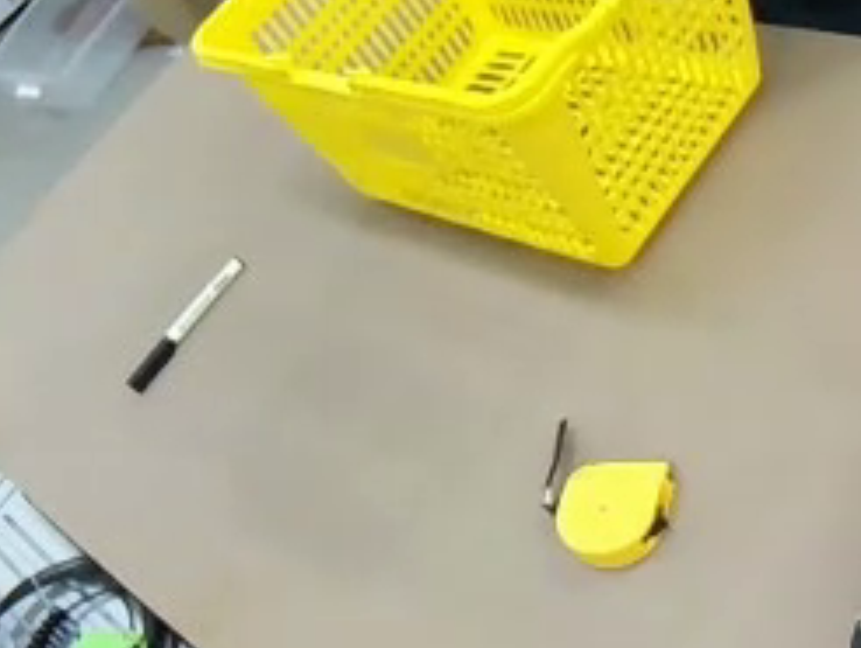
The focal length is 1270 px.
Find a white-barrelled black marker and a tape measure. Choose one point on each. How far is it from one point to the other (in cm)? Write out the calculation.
White-barrelled black marker: at (190, 316), depth ≈ 99.7 cm
Tape measure: at (617, 506), depth ≈ 67.2 cm
Gap in the image plane ≈ 31.9 cm
Depth gap = 99.7 − 67.2 = 32.5 cm
Straight-line distance = √(gap in the image plane² + depth gap²) = √(31.9² + 32.5²) = 45.5 cm
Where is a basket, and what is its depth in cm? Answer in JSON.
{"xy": [502, 26], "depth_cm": 103.8}
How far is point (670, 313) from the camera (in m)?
0.776
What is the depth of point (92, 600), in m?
1.037
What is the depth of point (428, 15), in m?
1.018
